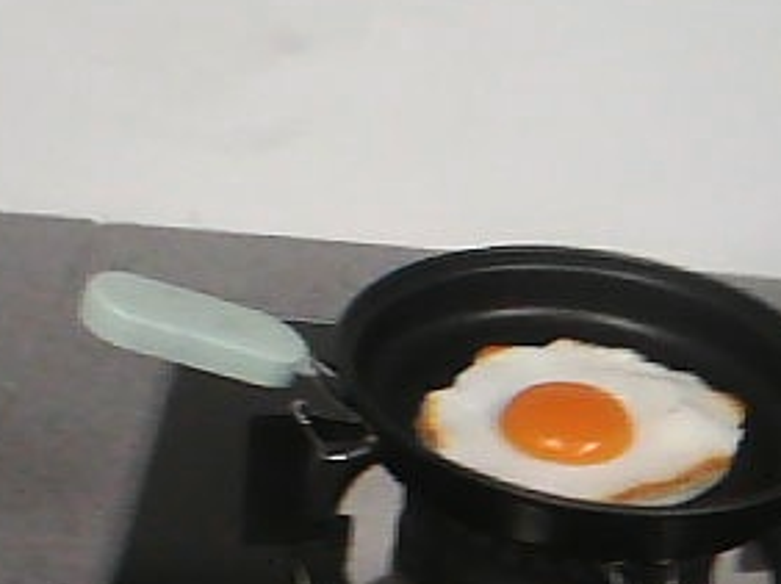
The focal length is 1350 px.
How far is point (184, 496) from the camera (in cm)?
49.5
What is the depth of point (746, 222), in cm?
72.4
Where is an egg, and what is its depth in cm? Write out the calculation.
Pixel: (577, 422)
Edge pixels: (429, 393), (735, 448)
Size in the image = √((735 − 429)² + (448 − 393)²) = 311 px
Physical size ≈ 9.9 cm
Depth = focal length × physical size / size in the image = 1350 × 9.9 / 311 = 43.0 cm
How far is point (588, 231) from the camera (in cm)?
72.3
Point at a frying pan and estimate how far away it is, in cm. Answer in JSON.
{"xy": [419, 325], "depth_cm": 48.3}
